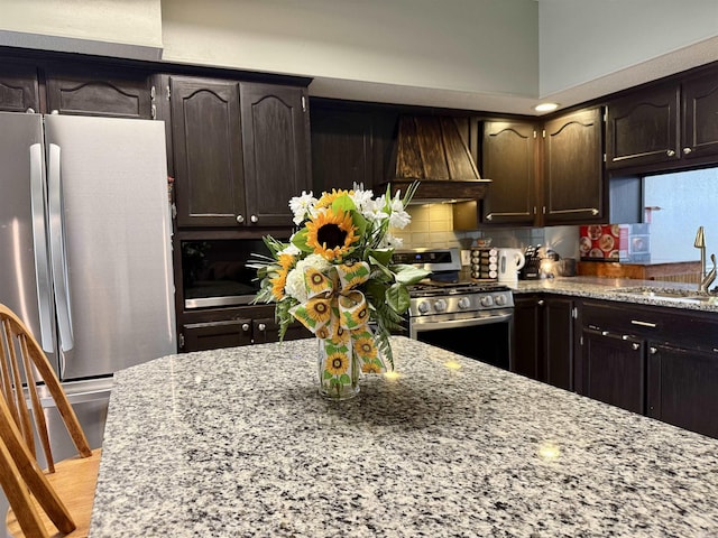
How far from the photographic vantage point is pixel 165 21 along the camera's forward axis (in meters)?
2.34

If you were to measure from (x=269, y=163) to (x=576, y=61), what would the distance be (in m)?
1.99

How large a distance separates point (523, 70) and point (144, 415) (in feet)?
10.2

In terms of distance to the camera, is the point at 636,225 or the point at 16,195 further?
the point at 636,225

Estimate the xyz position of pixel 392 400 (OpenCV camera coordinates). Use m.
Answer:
(0.07, 0.28, 1.03)

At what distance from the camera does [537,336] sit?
10.8 feet

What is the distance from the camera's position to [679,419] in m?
2.43

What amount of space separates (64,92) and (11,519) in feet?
6.48

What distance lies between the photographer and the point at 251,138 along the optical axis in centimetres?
259

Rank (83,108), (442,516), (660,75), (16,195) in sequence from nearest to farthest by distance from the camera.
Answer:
1. (442,516)
2. (16,195)
3. (83,108)
4. (660,75)

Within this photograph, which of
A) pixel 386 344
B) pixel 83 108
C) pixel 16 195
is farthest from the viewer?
pixel 83 108

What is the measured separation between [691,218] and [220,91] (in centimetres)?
312

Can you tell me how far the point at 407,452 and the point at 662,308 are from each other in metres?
2.27

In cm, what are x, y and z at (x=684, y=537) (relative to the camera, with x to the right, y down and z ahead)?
(36, 30, 54)

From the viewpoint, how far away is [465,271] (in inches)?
147

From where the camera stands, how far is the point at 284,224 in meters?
2.67

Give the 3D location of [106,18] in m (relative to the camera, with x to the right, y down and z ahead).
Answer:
(-1.11, -1.10, 2.12)

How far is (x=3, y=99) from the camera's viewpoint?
2182mm

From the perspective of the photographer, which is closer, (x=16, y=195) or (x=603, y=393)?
(x=16, y=195)

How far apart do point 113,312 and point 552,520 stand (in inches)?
76.0

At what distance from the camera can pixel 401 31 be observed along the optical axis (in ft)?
9.21

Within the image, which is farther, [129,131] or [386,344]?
[129,131]

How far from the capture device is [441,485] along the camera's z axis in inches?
26.2
